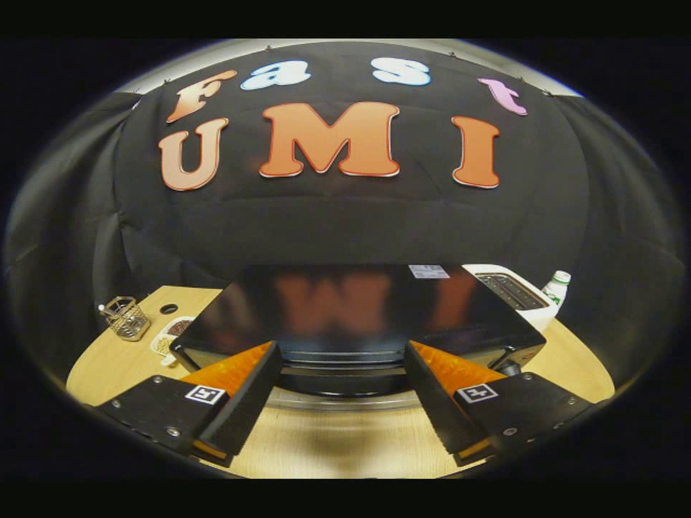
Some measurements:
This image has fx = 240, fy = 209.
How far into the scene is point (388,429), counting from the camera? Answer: 0.23 m
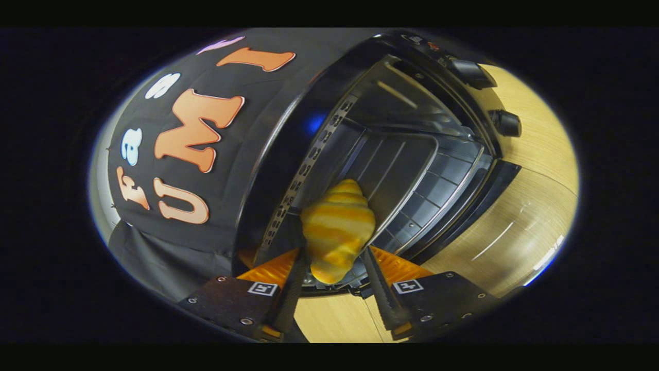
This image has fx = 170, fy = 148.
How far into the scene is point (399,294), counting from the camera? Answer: 0.06 m
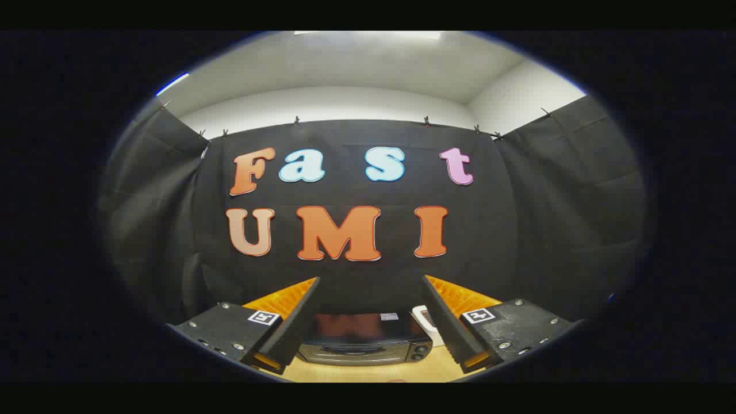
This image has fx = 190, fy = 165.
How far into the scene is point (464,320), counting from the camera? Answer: 0.07 m
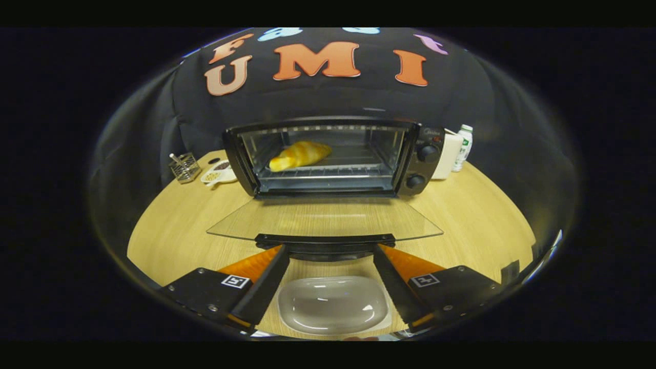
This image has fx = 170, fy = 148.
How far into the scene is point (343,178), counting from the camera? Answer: 0.34 m
